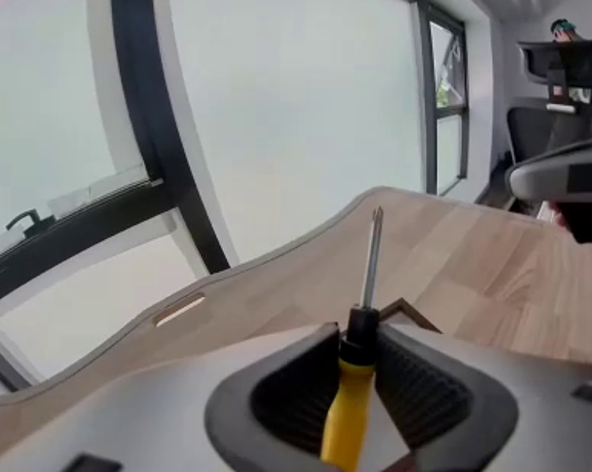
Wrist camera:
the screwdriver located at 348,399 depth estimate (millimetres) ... 101
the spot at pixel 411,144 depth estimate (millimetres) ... 1477
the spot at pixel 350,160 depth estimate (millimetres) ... 1187
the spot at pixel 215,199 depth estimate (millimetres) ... 863
